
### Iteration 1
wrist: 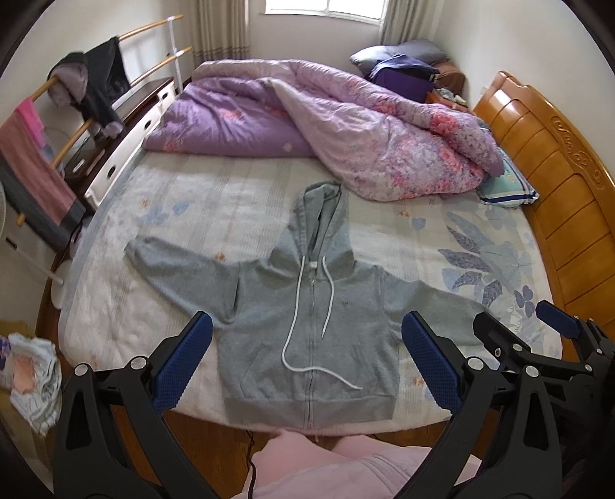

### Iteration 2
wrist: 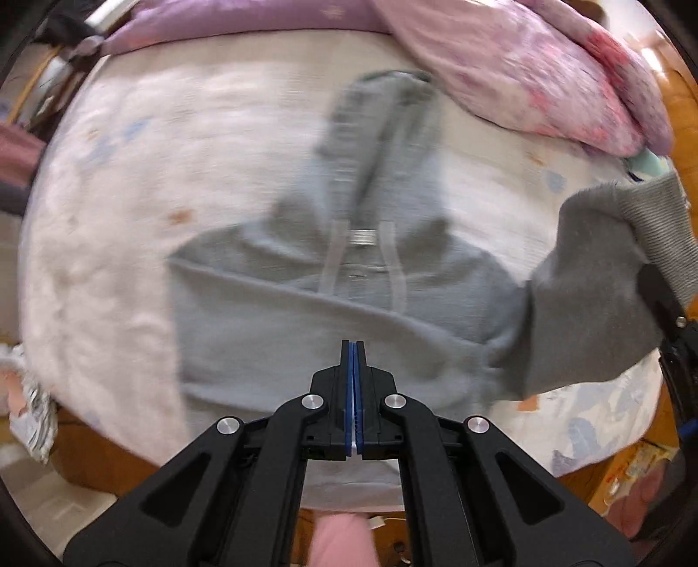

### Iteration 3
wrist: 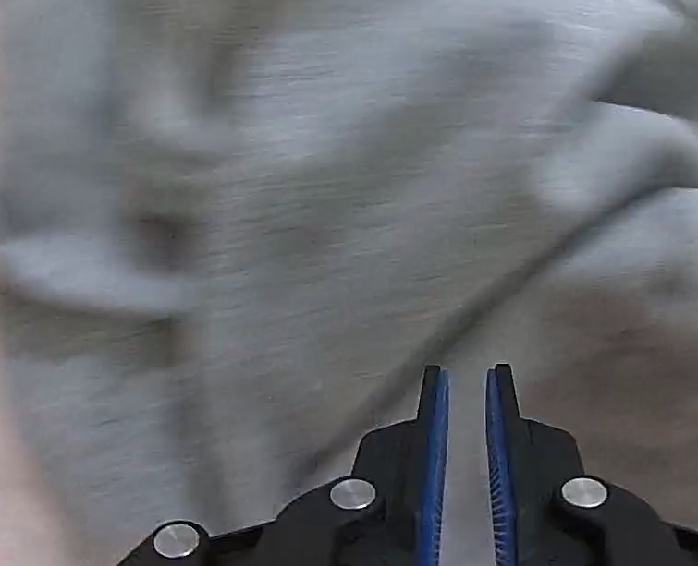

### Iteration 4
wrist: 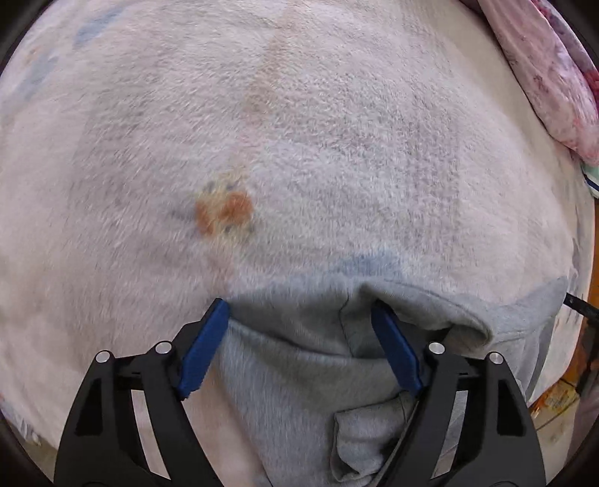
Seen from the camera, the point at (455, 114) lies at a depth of 175 millimeters.
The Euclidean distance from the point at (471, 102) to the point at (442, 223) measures 167 millimeters.
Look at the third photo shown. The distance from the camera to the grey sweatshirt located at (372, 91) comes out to 212 millimeters.
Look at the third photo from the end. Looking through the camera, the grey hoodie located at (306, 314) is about 349 millimeters away.
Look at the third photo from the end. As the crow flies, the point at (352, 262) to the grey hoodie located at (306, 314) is 91 millimeters.
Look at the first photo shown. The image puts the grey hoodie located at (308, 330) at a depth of 590 millimeters.
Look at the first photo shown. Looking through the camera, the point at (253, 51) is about 2164 millimeters away.
